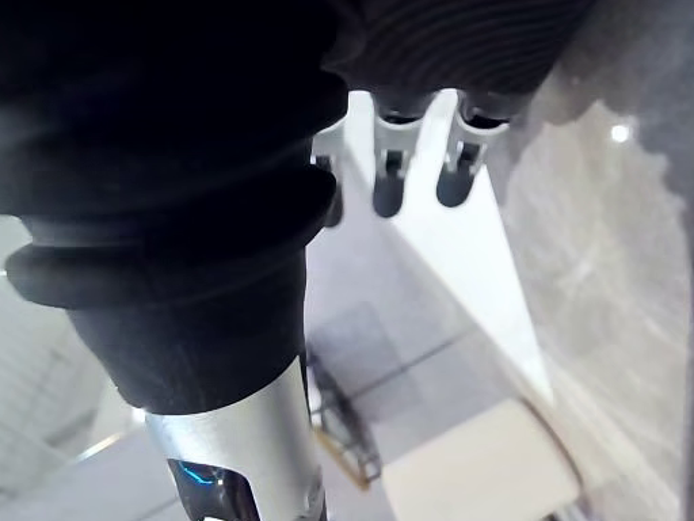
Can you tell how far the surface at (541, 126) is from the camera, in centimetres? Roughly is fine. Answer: about 12 cm
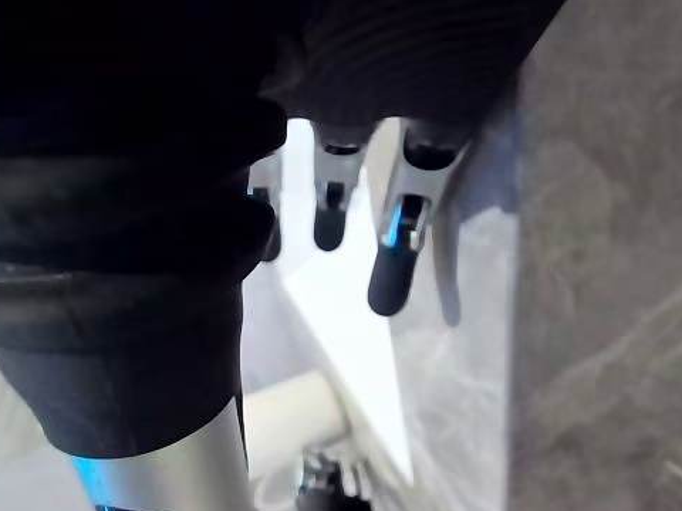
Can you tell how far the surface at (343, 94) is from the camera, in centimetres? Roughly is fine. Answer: about 10 cm
